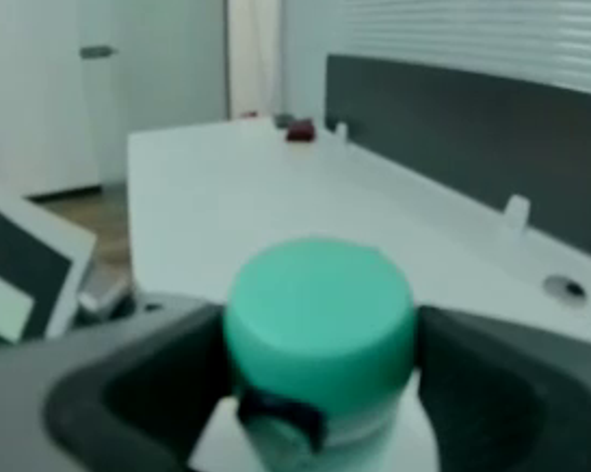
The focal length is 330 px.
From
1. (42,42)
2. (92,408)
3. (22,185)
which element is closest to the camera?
(92,408)

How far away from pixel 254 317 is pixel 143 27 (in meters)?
2.219

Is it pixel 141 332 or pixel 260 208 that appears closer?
pixel 141 332

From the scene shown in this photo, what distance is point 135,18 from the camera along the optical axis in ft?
5.227

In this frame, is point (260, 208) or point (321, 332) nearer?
point (321, 332)

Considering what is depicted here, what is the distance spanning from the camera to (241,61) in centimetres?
211.2

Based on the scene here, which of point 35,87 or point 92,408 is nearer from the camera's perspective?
point 92,408

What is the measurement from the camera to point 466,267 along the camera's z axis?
1.460 feet

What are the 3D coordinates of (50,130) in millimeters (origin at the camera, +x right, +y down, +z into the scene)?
(-1599, -591, 1765)

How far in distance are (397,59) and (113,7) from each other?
1.882 metres

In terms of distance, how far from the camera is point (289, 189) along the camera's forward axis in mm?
660

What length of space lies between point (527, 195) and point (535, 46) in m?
0.257

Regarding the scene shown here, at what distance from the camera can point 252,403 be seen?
0.087 meters

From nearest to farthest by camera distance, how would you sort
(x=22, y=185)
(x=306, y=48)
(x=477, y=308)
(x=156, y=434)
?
(x=156, y=434)
(x=477, y=308)
(x=306, y=48)
(x=22, y=185)

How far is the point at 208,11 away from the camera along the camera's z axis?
172.9 cm

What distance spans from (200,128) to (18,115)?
63.09 inches

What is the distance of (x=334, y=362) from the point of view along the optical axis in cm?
7.9

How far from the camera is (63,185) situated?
197.3 cm

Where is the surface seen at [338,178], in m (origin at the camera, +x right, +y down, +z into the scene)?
(0.095, -0.124, 0.702)

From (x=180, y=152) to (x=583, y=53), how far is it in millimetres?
918

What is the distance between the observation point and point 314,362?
3.12 inches

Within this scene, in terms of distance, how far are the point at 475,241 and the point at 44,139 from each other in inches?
94.20

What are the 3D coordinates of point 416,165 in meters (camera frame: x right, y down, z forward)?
(0.274, -0.151, 0.689)
